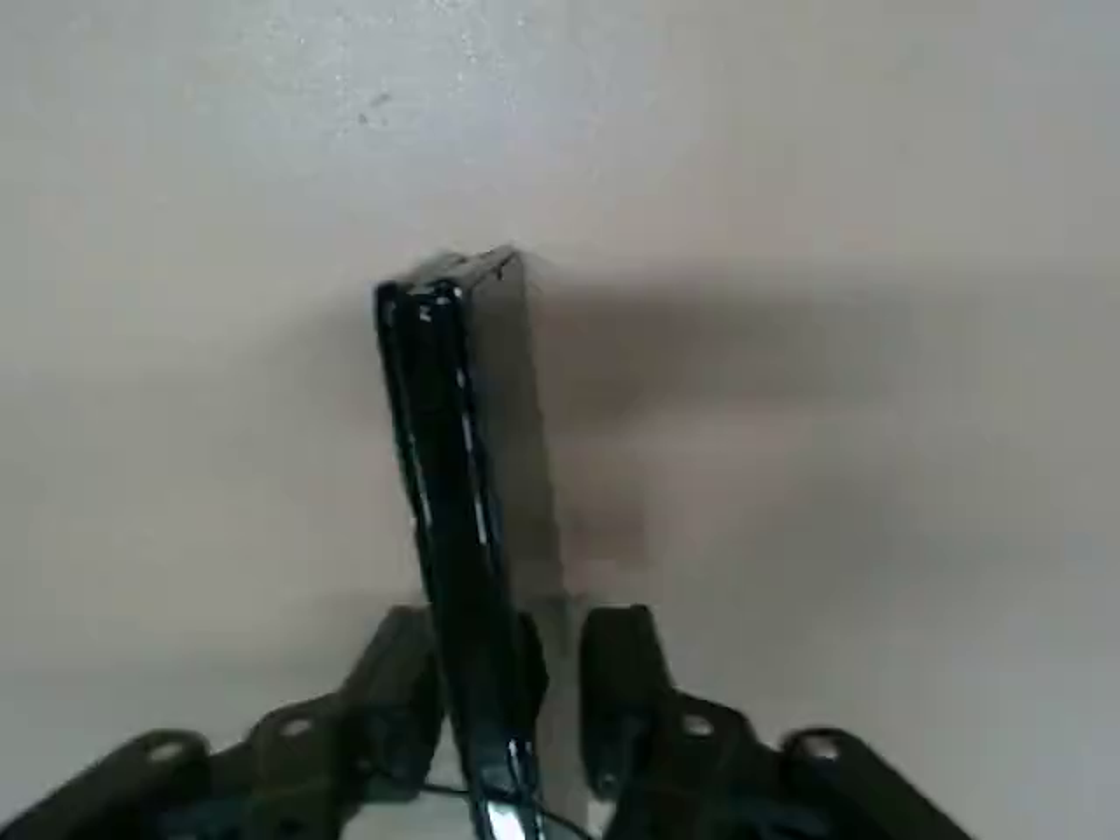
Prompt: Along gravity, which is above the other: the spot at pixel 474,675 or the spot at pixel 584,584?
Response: The spot at pixel 474,675 is higher.

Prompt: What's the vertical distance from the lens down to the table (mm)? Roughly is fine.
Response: It's 155 mm up.

